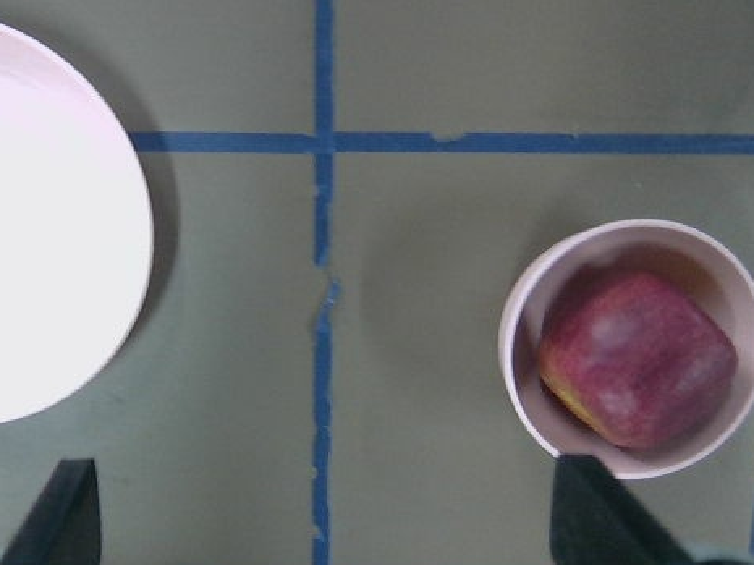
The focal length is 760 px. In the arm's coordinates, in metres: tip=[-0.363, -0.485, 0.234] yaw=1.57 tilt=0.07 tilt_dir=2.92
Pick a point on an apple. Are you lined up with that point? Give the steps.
Apple: pixel (631, 353)
Where the gripper would land: (294, 303)
Offset right in the picture ≈ 0.147 m
Offset up in the picture ≈ -0.015 m
Picture right, in the arm's axes = (cos(yaw), sin(yaw)) = (cos(1.57), sin(1.57)) = (0.001, 1.000)
Picture up, in the arm's axes = (-sin(yaw), cos(yaw)) = (-1.000, 0.001)
Move = offset right * picture right + offset up * picture up = 0.147 * (0.001, 1.000) + (-0.015) * (-1.000, 0.001) = (0.015, 0.147) m
Goal = tip + move = (-0.363, -0.485) + (0.015, 0.147) = (-0.348, -0.338) m
Length of the move = sqrt(0.015^2 + 0.147^2) = 0.148 m
Lined up (within 0.02 m)? 0.148 >= 0.02, so no
